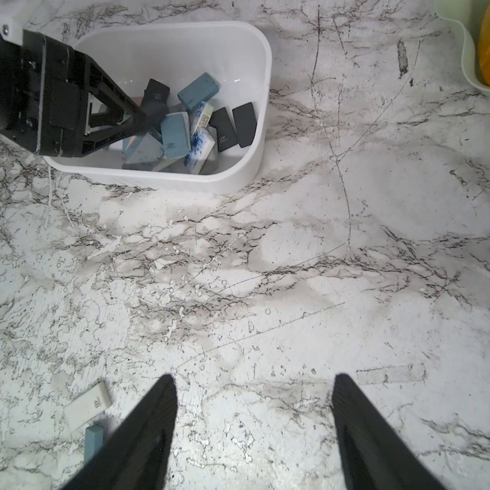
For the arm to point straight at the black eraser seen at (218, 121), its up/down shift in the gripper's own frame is 0.06 m up.
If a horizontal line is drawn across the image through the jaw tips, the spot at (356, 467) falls below it.
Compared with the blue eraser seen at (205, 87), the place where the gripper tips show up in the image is lower.
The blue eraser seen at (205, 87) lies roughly 0.33 m from the fingertips.
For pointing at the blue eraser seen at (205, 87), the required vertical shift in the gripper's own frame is up.
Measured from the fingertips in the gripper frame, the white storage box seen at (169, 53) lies 0.11 m to the left, 0.12 m up and 0.32 m forward.
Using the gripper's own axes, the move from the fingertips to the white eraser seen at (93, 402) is 0.17 m to the left, 0.18 m down and 0.12 m forward.
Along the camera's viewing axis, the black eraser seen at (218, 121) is 0.32 m out.
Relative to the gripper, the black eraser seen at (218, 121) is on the left.
